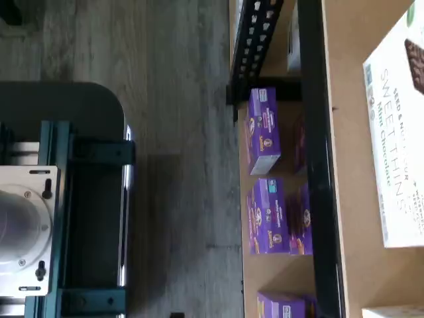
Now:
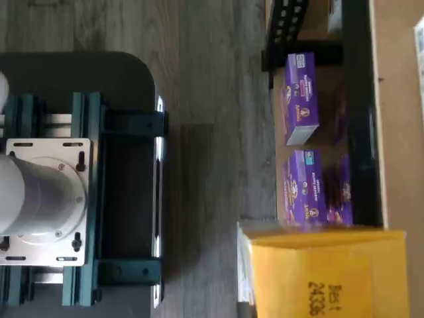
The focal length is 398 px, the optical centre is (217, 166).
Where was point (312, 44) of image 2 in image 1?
[273, 80]
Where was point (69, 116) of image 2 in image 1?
[37, 144]
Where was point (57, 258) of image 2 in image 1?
[19, 288]
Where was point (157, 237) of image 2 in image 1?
[122, 266]
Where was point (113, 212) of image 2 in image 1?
[78, 241]
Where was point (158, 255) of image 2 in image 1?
[123, 284]
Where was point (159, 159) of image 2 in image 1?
[126, 187]
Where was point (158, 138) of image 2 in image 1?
[126, 166]
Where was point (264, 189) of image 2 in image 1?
[229, 218]
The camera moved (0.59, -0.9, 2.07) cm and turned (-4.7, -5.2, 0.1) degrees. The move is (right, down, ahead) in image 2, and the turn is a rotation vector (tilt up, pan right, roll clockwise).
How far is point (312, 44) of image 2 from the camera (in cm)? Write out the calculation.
In image 1: (273, 80)
Lens distortion: small
Without the rotation = (273, 80) rotated by (4.7, 5.2, -0.1) degrees = (312, 43)
Shift in y = 43 - 44 = -1 px, too small to triangulate
Estimated depth ~ 90.0 cm
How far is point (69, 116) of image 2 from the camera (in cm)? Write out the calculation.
In image 1: (37, 144)
Lens distortion: small
Without the rotation = (37, 144) rotated by (4.7, 5.2, -0.1) degrees = (78, 113)
Shift in x = 78 - 69 = 9 px, too small to triangulate
Estimated depth ~ 67.2 cm
